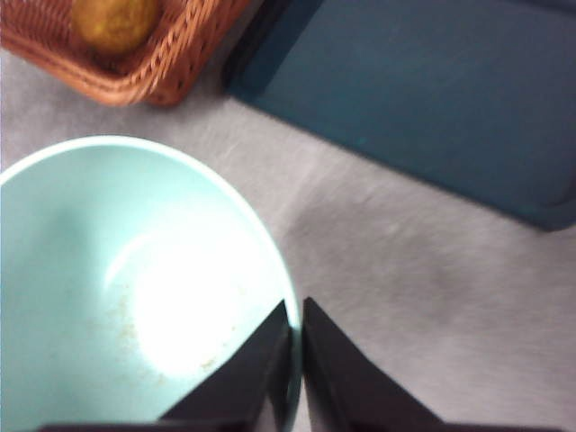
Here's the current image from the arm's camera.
Give me the range from the camera to pixel (211, 13). Don't use digits.
Answer: Twenty-seven centimetres
Can you estimate how far pixel (203, 190) is from the teal-green bowl seen at (127, 298)? Don't use digits.
Answer: Six centimetres
depth from camera for the teal-green bowl seen at (127, 298)
Don't use digits.
Answer: Seventeen centimetres
From this vantage point, how far off is pixel (203, 190)? Don't use digits.
Answer: Fourteen centimetres
